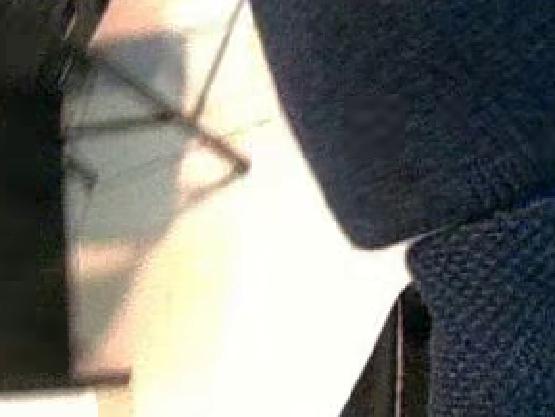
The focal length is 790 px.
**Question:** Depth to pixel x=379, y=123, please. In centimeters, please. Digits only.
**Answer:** 7.0

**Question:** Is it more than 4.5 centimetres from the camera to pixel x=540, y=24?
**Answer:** yes

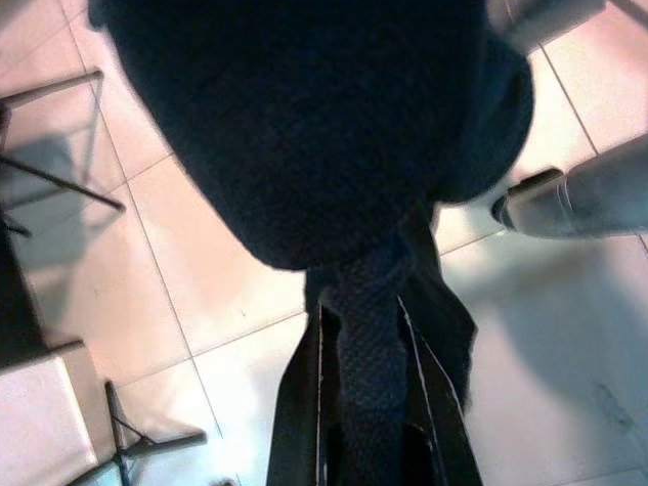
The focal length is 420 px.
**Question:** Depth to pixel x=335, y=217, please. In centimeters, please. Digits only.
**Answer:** 6.2

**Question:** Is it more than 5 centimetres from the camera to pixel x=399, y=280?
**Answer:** yes

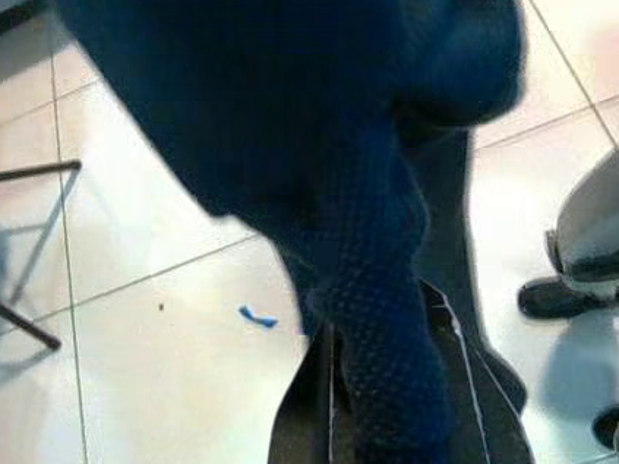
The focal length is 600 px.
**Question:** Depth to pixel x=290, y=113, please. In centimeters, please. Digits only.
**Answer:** 6.5

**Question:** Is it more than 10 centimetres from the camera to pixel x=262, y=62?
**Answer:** no

